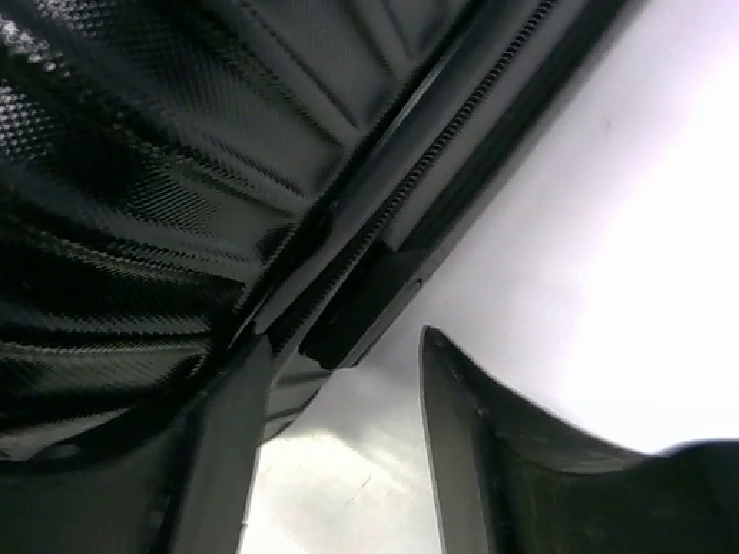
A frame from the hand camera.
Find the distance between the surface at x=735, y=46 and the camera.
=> ~9.2 inches
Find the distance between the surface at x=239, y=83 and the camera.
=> ~3.7 inches
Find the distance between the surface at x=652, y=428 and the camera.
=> ~8.9 inches
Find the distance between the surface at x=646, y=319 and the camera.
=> ~9.1 inches
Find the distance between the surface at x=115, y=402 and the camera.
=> ~4.3 inches
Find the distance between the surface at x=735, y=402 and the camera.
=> ~8.6 inches
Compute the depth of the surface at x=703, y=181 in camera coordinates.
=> ~9.1 inches
